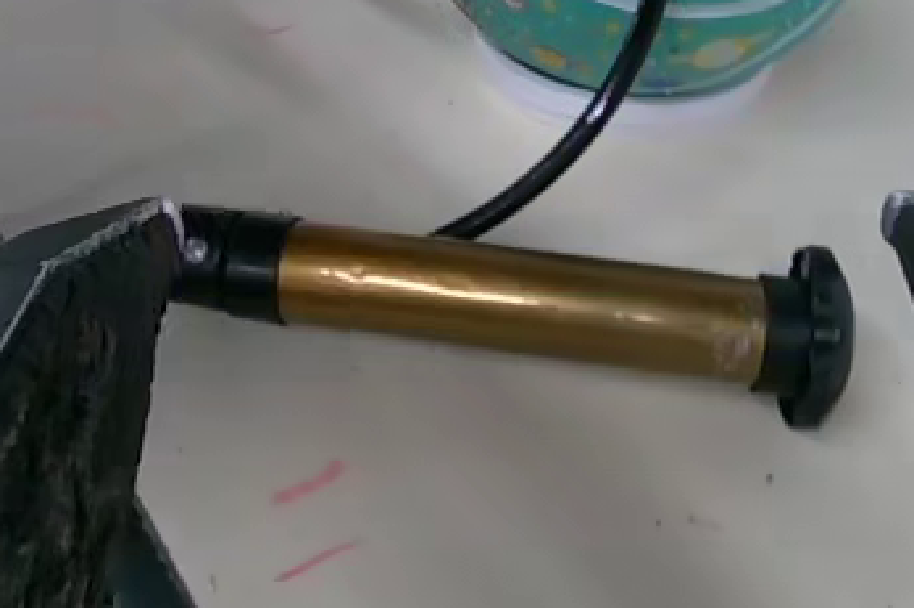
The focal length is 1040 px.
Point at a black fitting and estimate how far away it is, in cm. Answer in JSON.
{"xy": [812, 317], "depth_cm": 25.9}
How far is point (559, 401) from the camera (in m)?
0.28
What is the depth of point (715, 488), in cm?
25.3
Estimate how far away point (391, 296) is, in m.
0.28
